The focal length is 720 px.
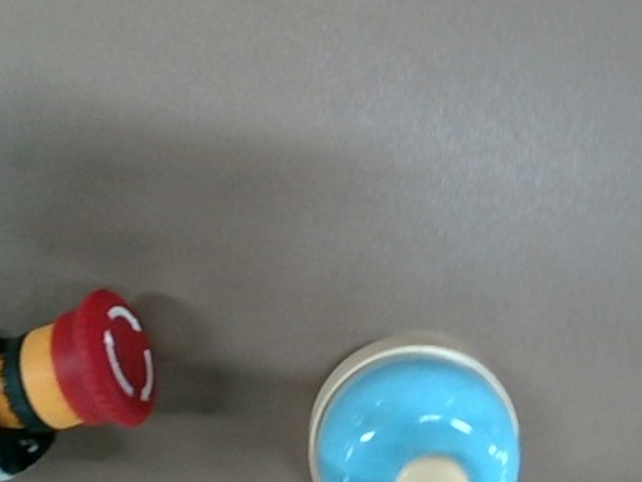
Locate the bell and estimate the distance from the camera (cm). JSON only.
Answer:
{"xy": [412, 447], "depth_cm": 18.6}

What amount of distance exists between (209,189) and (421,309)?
0.073m

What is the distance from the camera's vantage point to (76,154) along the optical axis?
0.212m

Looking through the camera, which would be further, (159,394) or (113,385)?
(159,394)

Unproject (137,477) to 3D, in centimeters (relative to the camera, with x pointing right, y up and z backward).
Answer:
(-5.6, -7.2, -22.3)

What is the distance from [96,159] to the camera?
0.212 meters

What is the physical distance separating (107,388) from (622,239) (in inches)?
6.11

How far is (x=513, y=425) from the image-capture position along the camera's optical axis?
0.676 feet

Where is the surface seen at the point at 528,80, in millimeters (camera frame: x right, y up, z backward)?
(62, 48, -210)

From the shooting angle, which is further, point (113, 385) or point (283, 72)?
point (283, 72)

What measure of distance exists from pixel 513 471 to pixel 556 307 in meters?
0.052

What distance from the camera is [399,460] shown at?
0.612 feet

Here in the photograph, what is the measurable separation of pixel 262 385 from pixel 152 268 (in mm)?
48

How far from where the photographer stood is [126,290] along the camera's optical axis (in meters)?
0.216

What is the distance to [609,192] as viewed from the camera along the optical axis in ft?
0.700

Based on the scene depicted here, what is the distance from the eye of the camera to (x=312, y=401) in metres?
0.221

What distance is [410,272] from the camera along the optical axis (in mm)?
216
